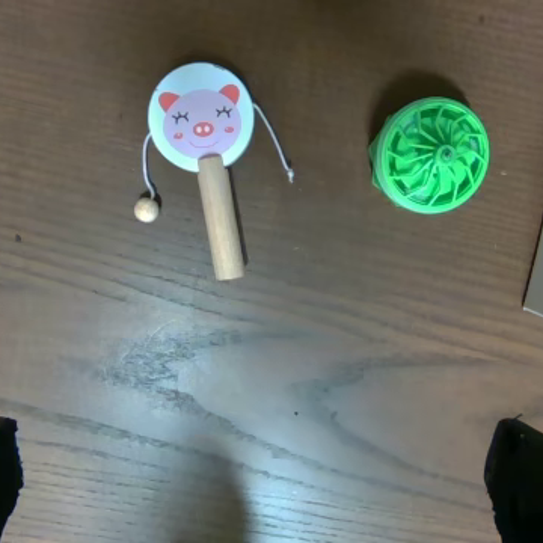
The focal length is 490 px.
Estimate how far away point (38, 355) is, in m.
0.259
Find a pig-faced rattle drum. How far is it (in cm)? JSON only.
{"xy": [201, 104], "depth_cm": 22.8}
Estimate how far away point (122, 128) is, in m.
0.239
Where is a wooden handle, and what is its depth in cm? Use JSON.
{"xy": [214, 174], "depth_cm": 23.1}
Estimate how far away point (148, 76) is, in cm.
23.5
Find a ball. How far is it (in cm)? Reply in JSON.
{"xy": [147, 208], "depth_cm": 23.9}
